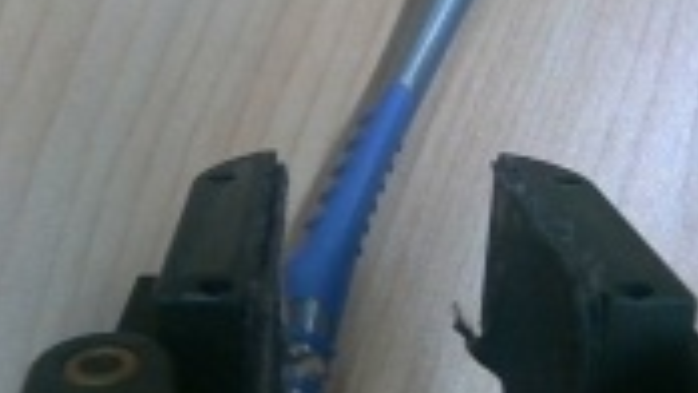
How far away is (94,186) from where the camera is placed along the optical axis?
0.144 metres

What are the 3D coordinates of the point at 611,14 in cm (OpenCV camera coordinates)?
(4.6, -3.2, 15.5)

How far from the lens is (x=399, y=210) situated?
147 millimetres

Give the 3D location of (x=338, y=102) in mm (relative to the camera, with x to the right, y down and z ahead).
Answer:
(-2, -16, 150)

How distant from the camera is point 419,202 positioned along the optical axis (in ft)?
0.484

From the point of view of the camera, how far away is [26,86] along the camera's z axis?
0.147 m

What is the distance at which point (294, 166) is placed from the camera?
0.484 ft

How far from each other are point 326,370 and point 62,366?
0.072 m

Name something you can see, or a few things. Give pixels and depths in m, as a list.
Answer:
- blue pen [419,62]: 0.145 m

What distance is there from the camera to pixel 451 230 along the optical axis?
14.7 cm

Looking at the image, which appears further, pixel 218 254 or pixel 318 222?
pixel 318 222

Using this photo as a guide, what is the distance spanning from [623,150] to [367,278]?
4.9 centimetres

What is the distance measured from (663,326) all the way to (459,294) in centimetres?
7.0

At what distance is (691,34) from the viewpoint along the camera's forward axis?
0.156m

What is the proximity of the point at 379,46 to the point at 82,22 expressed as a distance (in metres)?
0.052

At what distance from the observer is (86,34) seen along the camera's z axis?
0.149 meters
